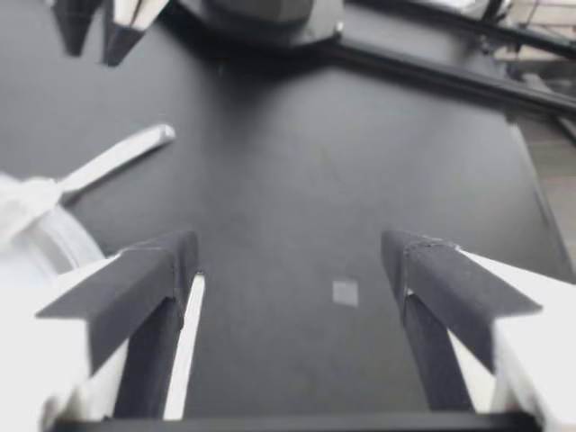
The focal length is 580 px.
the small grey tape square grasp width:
0.8 inches
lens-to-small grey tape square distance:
16.6 inches
